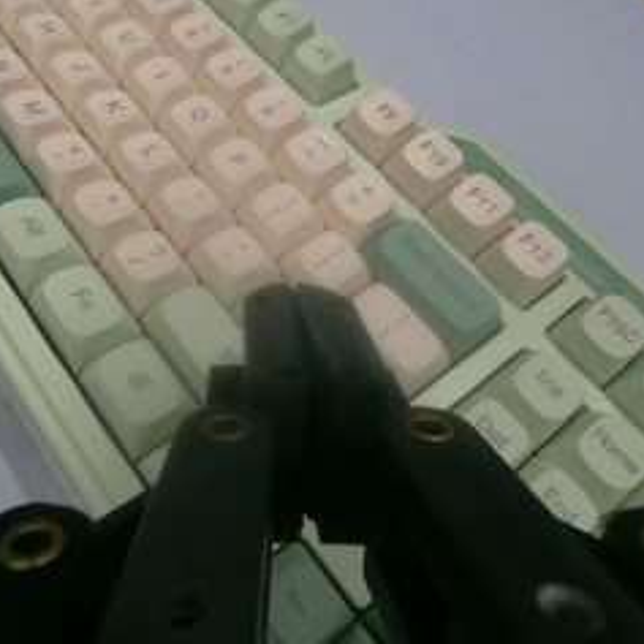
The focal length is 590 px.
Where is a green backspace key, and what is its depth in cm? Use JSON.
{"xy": [433, 283], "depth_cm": 14.5}
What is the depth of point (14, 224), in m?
0.14
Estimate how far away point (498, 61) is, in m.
0.27
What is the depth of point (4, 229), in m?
0.14
